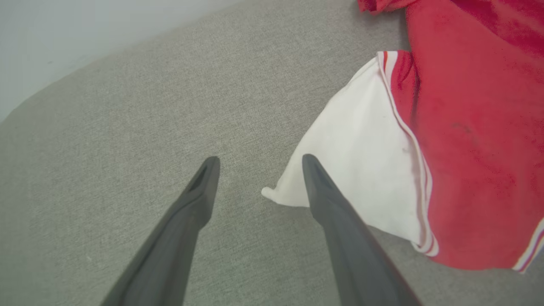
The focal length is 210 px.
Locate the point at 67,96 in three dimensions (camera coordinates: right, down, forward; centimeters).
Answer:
(-27.3, -6.7, 26.5)

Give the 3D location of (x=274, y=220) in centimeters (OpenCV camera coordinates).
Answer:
(0.3, 5.8, 16.0)

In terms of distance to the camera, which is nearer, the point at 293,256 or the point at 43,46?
the point at 293,256

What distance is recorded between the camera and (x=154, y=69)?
252 mm

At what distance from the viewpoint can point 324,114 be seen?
16.3 cm

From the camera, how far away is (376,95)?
17.0cm

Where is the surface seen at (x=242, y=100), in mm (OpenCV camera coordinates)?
(-29, -47, 208)

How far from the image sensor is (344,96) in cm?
16.8

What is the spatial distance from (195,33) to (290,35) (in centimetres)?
13.1

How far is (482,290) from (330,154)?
143 mm

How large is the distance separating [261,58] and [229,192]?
151 mm

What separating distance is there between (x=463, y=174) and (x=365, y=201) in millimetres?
71

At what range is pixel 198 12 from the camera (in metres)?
0.44

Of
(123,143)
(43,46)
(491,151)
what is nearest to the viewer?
(491,151)

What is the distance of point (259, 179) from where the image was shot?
174 millimetres

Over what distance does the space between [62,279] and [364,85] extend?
1.017ft

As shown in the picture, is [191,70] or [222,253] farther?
[191,70]

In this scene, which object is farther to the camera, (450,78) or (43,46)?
(43,46)

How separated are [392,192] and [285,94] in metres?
0.12

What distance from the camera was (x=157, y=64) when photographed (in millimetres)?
256

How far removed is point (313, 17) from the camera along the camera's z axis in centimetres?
24.8

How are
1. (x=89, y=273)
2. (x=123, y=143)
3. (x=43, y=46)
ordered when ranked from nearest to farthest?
(x=89, y=273) < (x=123, y=143) < (x=43, y=46)

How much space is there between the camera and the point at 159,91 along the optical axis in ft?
0.76
